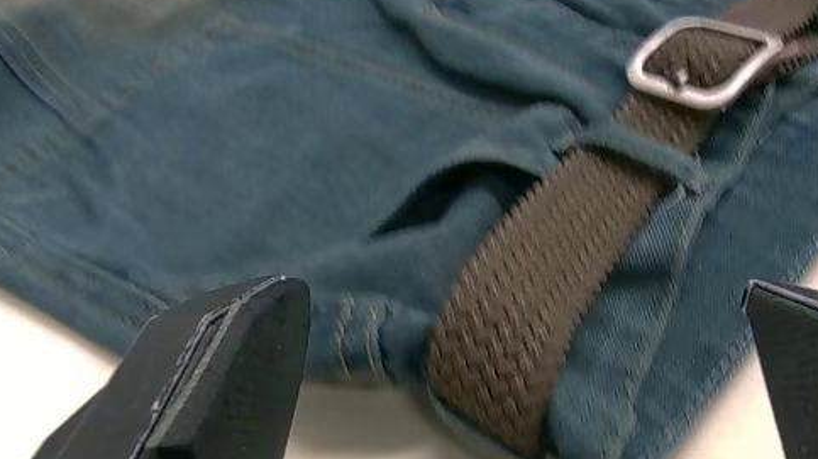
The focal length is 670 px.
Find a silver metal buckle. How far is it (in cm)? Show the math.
Location: (657, 87)
Opposite edges: (642, 45), (754, 77)
Span in pixels = sqrt((754 - 642)**2 + (77 - 45)**2) = 116 px
True span ~ 4.4 cm
Depth = focal length * true span / span in pixels = 670 * 4.4 / 116 = 25.4 cm
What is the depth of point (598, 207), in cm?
20.3
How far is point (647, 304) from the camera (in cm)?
19.6
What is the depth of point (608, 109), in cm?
25.9
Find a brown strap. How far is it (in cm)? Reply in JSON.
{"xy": [527, 290], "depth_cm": 17.9}
